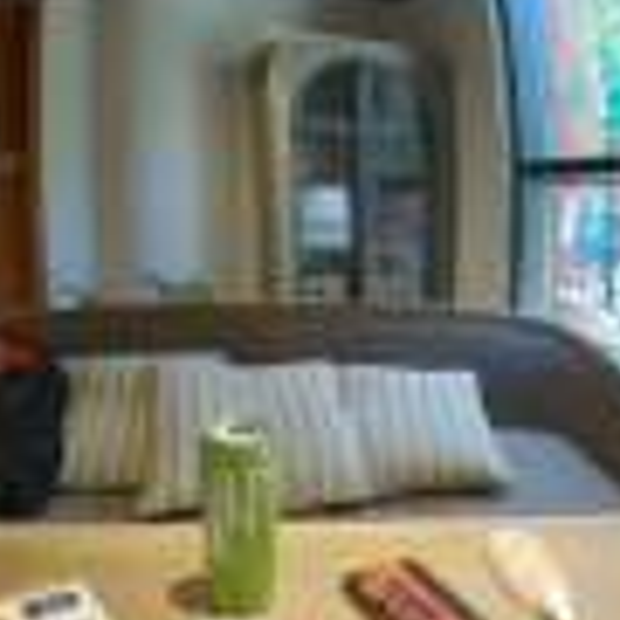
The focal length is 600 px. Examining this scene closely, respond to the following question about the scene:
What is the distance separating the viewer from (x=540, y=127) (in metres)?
2.355

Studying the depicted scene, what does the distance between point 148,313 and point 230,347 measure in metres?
0.253

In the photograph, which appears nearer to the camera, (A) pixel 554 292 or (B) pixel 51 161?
(A) pixel 554 292

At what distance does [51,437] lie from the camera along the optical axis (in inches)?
48.59

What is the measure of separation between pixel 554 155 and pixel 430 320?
121.0 centimetres

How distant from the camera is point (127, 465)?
1.223 meters

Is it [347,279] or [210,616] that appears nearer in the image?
[210,616]

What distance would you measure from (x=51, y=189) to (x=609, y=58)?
256.0 cm

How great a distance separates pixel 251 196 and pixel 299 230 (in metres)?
0.451

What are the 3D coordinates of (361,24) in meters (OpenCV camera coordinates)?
(0.342, -1.637, 3.097)

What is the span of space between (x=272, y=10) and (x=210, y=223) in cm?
126.9

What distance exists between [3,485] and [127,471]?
0.893 ft

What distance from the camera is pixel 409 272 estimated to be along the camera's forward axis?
290.3 cm

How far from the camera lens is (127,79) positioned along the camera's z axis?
109.81 inches

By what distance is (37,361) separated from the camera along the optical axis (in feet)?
4.794

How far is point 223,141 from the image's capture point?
292.8 centimetres

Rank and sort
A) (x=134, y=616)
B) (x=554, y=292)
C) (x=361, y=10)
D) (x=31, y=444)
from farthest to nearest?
(x=361, y=10) → (x=554, y=292) → (x=31, y=444) → (x=134, y=616)

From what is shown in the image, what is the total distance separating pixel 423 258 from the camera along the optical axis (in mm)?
2909

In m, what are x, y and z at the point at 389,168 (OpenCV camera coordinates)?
(0.387, -0.690, 2.825)

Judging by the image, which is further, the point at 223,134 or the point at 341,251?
the point at 223,134

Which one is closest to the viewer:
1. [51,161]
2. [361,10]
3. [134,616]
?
[134,616]

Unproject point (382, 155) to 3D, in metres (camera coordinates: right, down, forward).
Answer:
(0.355, -0.752, 2.804)

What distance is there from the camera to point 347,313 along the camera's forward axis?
5.256ft
